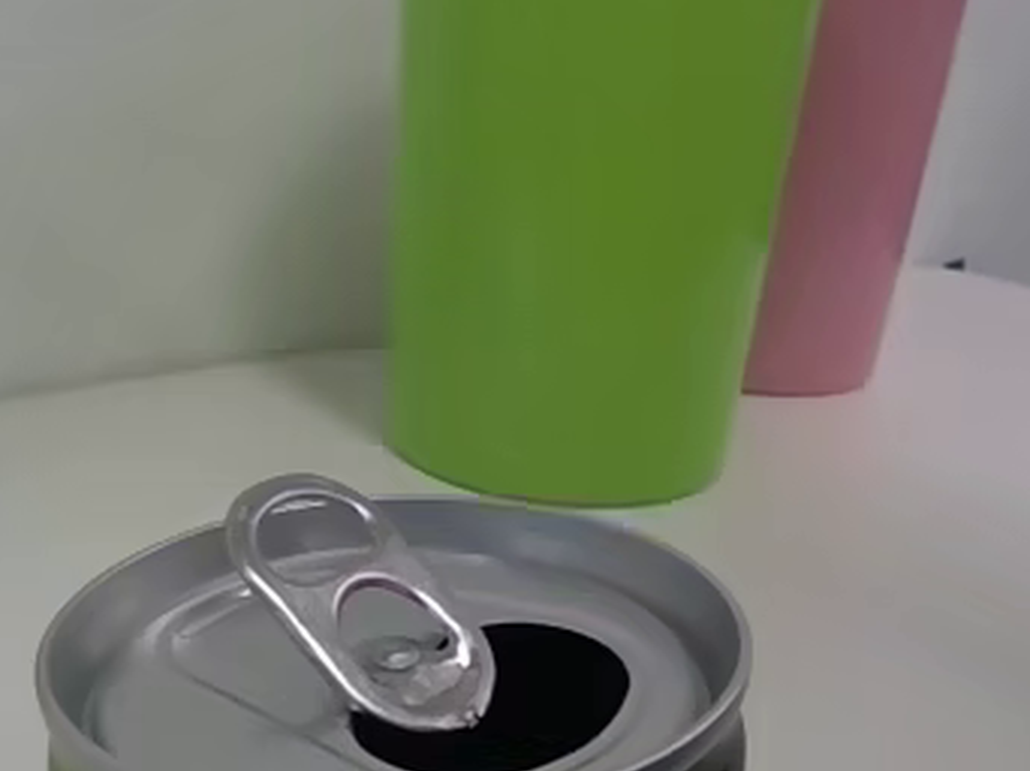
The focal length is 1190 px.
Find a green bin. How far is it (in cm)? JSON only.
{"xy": [597, 115], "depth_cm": 40.5}
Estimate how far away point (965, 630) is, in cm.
39.1
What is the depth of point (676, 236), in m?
0.428
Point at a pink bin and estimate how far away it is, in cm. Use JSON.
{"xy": [889, 22], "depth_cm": 53.3}
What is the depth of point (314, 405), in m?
0.556
